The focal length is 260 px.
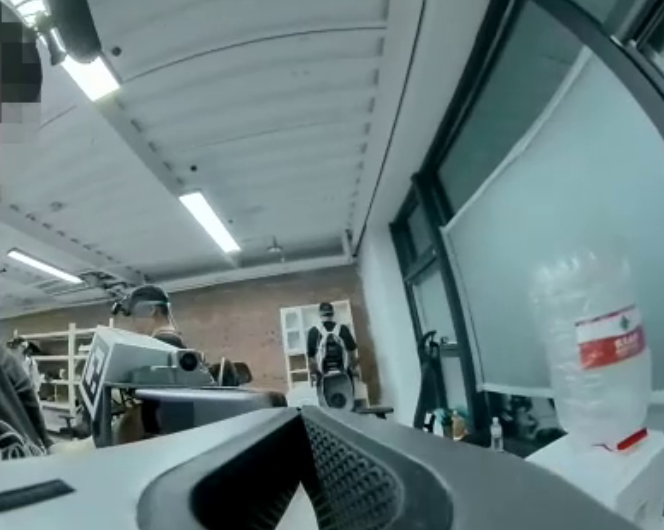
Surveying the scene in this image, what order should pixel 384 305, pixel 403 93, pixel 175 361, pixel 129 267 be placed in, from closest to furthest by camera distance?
pixel 175 361
pixel 403 93
pixel 384 305
pixel 129 267

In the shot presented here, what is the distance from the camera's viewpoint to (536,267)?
119.4cm

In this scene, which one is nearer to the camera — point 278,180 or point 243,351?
point 278,180

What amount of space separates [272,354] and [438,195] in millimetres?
3080

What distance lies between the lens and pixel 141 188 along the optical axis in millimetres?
2098

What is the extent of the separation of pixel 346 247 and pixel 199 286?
2.491 meters

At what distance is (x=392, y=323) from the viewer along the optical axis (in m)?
2.838

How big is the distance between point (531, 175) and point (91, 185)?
3.310 m

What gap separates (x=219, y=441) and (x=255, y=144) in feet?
7.571

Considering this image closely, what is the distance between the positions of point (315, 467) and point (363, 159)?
2.669 m

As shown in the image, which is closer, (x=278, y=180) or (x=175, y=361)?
(x=175, y=361)

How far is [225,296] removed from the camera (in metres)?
4.000

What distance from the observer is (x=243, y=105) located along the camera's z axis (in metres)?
1.639

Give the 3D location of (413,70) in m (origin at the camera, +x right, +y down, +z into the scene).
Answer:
(0.508, -1.168, 1.372)

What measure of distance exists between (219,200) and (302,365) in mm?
2444

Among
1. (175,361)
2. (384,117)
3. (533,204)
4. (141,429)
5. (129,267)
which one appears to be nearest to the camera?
(141,429)

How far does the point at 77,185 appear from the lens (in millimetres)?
1745

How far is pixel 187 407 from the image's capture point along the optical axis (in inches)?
4.79

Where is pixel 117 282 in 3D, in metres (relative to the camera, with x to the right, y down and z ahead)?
(-3.705, 0.256, 3.627)

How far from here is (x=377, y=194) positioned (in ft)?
8.658

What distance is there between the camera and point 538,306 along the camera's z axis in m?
1.199

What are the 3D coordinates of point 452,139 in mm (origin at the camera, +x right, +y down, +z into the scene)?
(916, -948, 1818)

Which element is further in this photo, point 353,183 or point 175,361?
point 353,183
